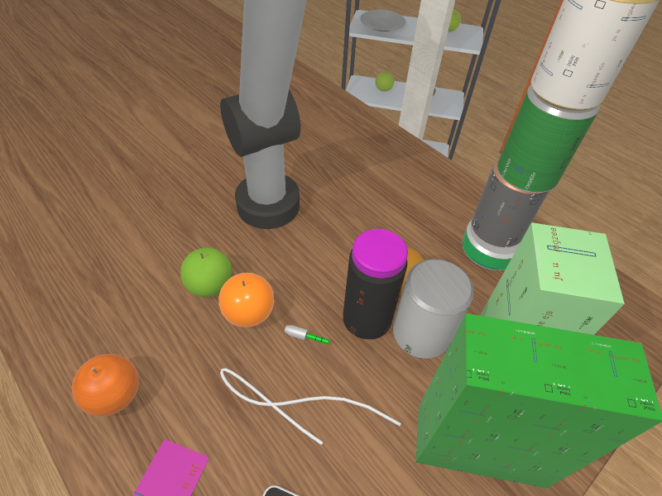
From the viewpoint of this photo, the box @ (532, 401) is 0.332 meters away.
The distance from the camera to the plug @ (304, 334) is 0.565 meters.
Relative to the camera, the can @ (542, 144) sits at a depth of 0.493 meters.
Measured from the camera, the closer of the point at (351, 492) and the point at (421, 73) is the point at (351, 492).
